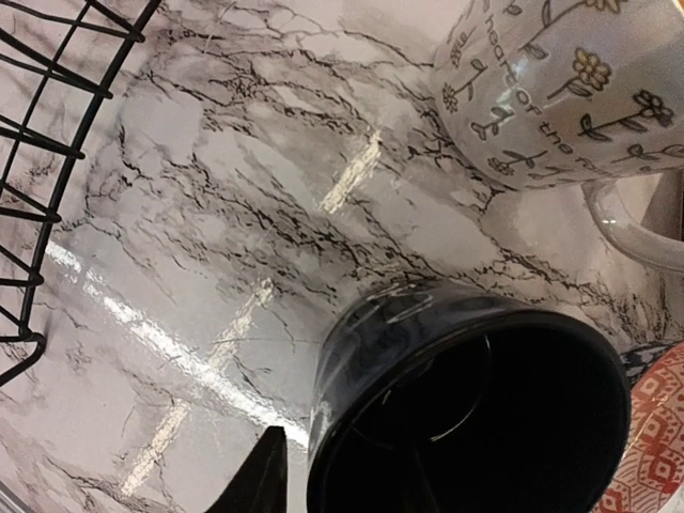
Prompt: If the arm reached for the image centre instead of the dark-blue mug at pixel (470, 406), which way would it need to shift to reach the dark-blue mug at pixel (470, 406), right or left?
Response: right

Prompt: To slide the patterned mug at pixel (556, 86) away from the centre of the photo, which side of it should you push on, right or left?
Response: left

Prompt: If you stood opposite the camera facing the lens, which side is the patterned mug at pixel (556, 86) on, right or left?
Response: left

Prompt: If the gripper traveled in a straight line from the camera to each object, which trip would be shorter, the dark-blue mug at pixel (470, 406) or the patterned mug at pixel (556, 86)?
Response: the patterned mug

Prompt: Suppose the picture were reflected as in a mirror. Where would the dark-blue mug at pixel (470, 406) sit relative to the gripper, left or right?
Response: left

